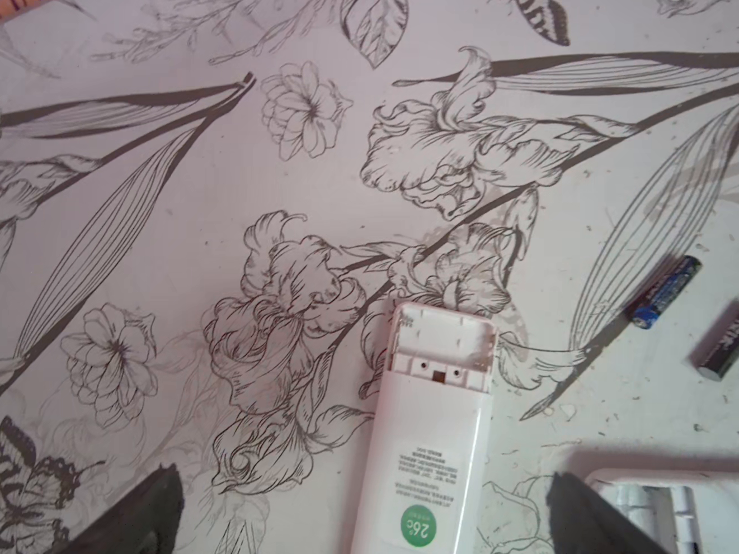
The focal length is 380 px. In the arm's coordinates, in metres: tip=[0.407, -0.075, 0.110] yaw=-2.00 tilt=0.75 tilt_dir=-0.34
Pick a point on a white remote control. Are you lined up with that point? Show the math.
White remote control: pixel (421, 457)
Where the gripper would land if lowered vertically: (373, 450)
Offset right in the image ≈ 0.022 m
Offset up in the image ≈ -0.002 m
Image right, in the arm's axes = (cos(yaw), sin(yaw)) = (cos(-2.00), sin(-2.00)) = (-0.416, -0.909)
Image up, in the arm's axes = (-sin(yaw), cos(yaw)) = (0.909, -0.416)
Move = offset right × image right + offset up × image up = 0.022 × (-0.416, -0.909) + (-0.002) × (0.909, -0.416) = (-0.011, -0.019) m
Goal = tip + move = (0.407, -0.075) + (-0.011, -0.019) = (0.396, -0.094) m
Distance to move = √((-0.011)² + (-0.019)²) = 0.022 m
Lined up (within 0.02 m)? 0.022 ≥ 0.02, so no
